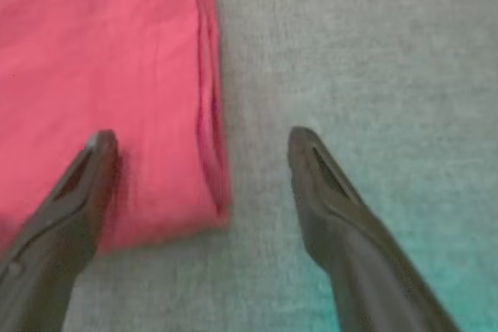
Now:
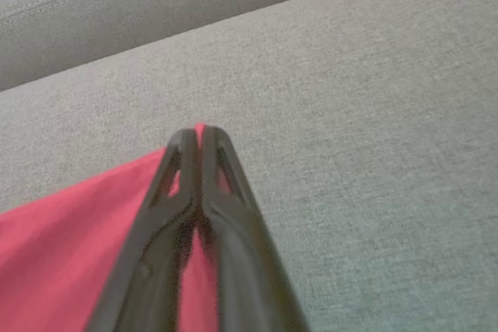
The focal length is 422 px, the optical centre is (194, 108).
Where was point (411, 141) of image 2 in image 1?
out of view
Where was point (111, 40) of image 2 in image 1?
out of view
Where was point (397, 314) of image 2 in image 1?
out of view
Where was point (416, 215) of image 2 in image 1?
out of view
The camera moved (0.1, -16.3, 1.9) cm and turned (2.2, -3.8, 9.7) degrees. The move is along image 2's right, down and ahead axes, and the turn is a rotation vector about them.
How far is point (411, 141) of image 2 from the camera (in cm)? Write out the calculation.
In image 1: out of view, so can't triangulate
Depth by eye ≈ 18.1 cm
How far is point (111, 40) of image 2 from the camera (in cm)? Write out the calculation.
In image 1: out of view, so can't triangulate
Depth by eye ≈ 43.1 cm
